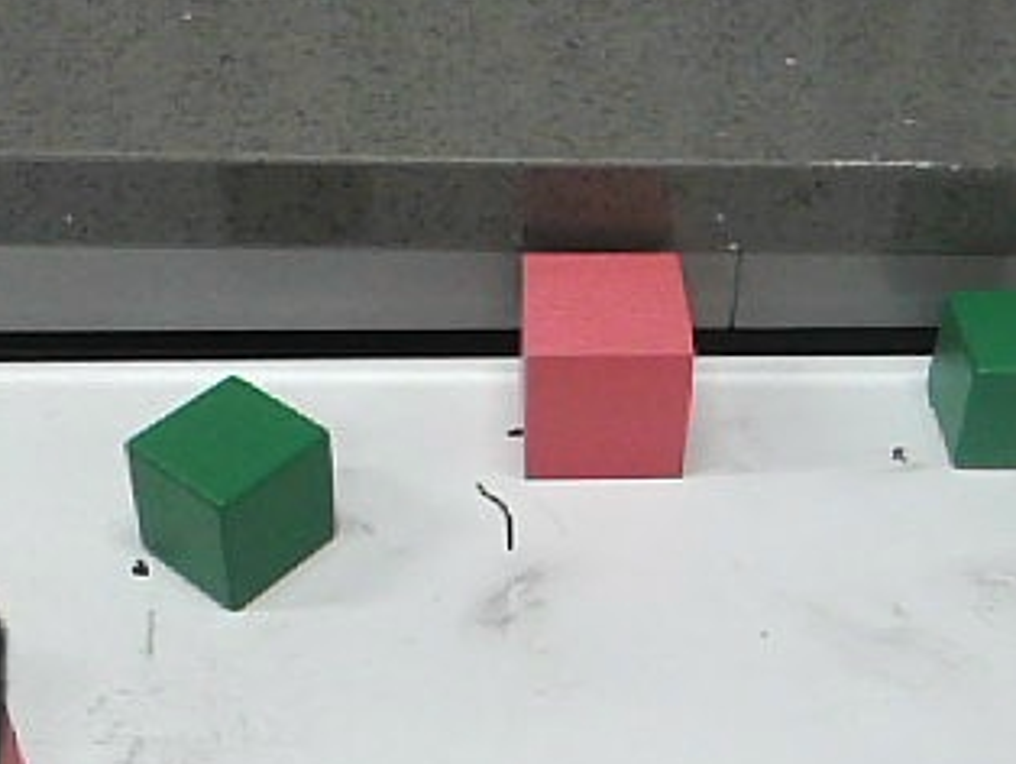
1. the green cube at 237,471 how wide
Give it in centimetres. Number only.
7.0
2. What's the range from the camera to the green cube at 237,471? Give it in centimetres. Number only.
51.0
